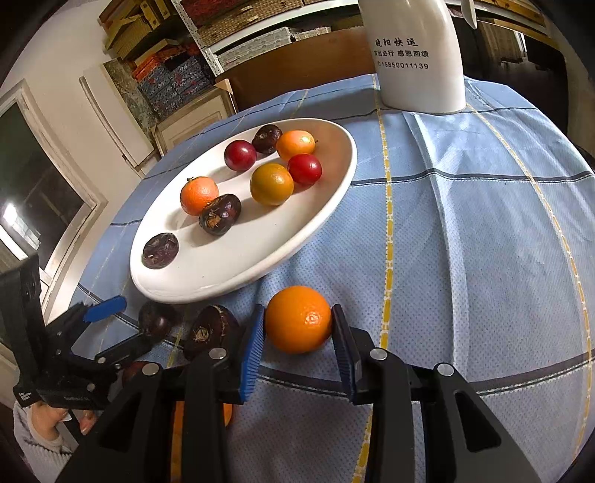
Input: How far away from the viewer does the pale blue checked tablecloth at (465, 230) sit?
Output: 12.8 centimetres.
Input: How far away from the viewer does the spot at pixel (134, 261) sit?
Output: 19.0 centimetres.
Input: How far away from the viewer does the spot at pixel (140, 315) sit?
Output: 15.6 centimetres.
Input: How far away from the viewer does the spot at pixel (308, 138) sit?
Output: 21.5 centimetres.
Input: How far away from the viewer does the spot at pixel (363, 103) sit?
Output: 30.4 centimetres.
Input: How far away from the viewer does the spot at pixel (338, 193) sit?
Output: 13.7 centimetres.
